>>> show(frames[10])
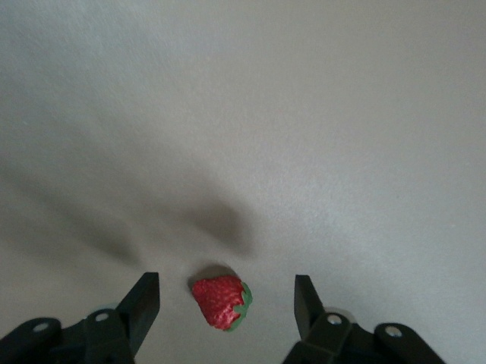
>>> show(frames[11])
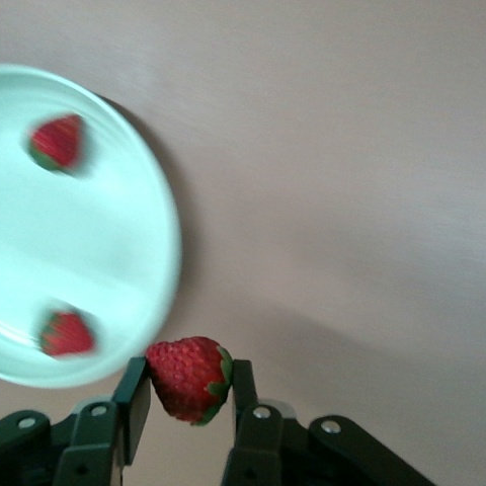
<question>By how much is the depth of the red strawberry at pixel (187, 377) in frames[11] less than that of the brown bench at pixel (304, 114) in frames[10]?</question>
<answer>1.8 inches</answer>
